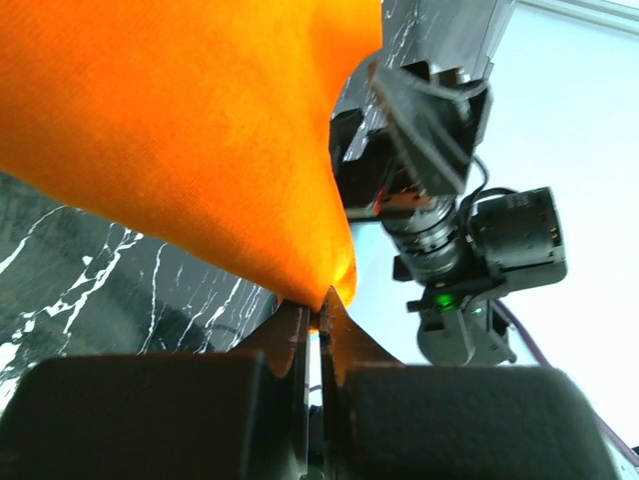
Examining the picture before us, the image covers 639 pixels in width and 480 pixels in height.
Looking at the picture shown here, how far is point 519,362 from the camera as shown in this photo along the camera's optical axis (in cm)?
32.9

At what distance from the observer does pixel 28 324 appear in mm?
138

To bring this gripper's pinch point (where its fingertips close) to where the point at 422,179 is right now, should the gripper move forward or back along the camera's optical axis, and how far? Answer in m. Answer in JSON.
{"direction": "forward", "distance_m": 0.056}

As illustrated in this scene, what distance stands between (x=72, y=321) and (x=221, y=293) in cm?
12.7

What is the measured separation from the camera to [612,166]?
0.668m

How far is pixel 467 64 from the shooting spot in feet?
2.313

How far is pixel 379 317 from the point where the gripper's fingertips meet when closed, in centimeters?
62.8

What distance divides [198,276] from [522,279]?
0.238 metres

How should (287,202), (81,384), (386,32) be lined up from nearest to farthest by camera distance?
(81,384)
(287,202)
(386,32)

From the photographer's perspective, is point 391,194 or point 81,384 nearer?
point 81,384

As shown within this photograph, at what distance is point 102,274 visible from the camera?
16.2 centimetres

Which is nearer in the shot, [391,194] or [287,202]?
[287,202]

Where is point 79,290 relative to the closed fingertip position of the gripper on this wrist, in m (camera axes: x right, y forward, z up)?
(-0.094, 0.004, 0.001)

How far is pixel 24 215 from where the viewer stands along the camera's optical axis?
11.9cm

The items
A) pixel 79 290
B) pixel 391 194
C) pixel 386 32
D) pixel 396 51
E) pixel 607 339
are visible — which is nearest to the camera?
pixel 79 290

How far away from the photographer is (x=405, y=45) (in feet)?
1.537

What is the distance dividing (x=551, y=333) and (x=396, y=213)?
23.16 inches

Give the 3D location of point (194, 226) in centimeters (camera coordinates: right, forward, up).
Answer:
(-3.4, 10.4, 0.5)

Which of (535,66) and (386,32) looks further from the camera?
(535,66)

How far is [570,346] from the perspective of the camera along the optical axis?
67.1 cm

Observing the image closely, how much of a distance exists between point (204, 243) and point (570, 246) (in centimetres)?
74.2

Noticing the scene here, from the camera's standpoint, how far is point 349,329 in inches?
3.87

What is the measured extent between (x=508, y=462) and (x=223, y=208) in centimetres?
9.0

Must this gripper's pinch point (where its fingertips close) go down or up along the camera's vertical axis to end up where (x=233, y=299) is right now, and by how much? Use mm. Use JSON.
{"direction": "down", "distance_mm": 25}

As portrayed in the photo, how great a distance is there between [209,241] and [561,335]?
74.5 centimetres

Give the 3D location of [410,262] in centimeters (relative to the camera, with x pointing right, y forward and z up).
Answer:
(7.2, 31.3, -1.5)

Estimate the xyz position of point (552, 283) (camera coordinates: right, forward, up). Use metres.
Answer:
(0.176, 0.293, -0.030)
